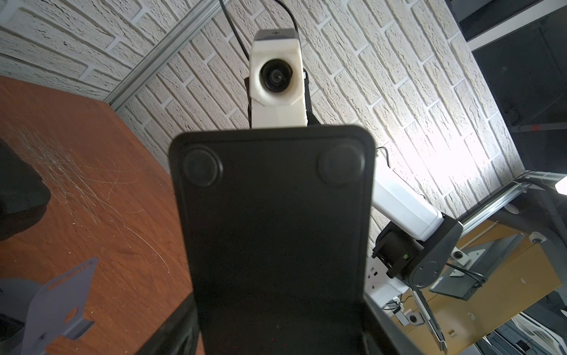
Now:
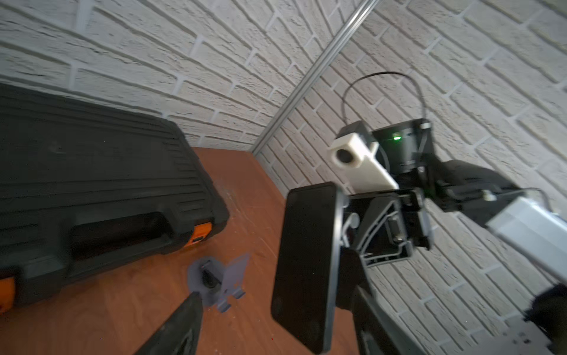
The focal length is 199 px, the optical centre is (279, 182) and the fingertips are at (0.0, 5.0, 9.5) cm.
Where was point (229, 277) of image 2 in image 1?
[44, 313]
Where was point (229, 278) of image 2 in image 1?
[47, 313]
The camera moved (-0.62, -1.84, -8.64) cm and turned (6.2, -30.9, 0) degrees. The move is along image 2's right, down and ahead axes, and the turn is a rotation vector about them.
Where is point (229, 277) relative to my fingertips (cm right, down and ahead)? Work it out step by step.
In image 1: (44, 313)
Lens distortion: small
With the camera's turn undone = (44, 313) rotated by (-6.2, 30.9, 0) degrees = (205, 295)
Parallax in x = 205 - 229 = -24 px
Pixels from centre = 205 - 279 = -74 px
Depth = (focal length * move right - pixels from centre * move ahead) / parallax = (199 * (-0.62) - (-74) * (-8.64)) / (-24) = (-123.38 - 639.36) / (-24) = -762.74 / (-24) = 31.8 cm
Right of the camera: about -8.0 cm
Down from the camera: about 14.1 cm
From the fingertips = (right, down, depth) - fingertips = (-8.0, 14.1, 31.8) - (0.0, 5.0, 9.5) = (-8.0, 9.1, 22.3) cm
Would the fingertips close on that exact spot? no
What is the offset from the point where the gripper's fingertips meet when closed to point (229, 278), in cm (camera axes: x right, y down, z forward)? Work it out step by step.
In image 1: (47, 313)
Lens distortion: small
With the camera's turn undone = (47, 313) rotated by (-6.2, 30.9, 0) degrees = (206, 296)
Parallax in x = 206 - 229 = -23 px
Pixels from centre = 206 - 279 = -73 px
Depth = (focal length * move right - pixels from centre * move ahead) / parallax = (199 * (-0.62) - (-73) * (-8.64)) / (-23) = (-123.38 - 630.72) / (-23) = -754.1 / (-23) = 32.8 cm
Right of the camera: about -8.1 cm
Down from the camera: about 14.6 cm
From the fingertips = (right, down, depth) - fingertips = (-8.1, 14.6, 32.8) - (0.0, 5.0, 9.5) = (-8.1, 9.6, 23.3) cm
Would the fingertips close on that exact spot? no
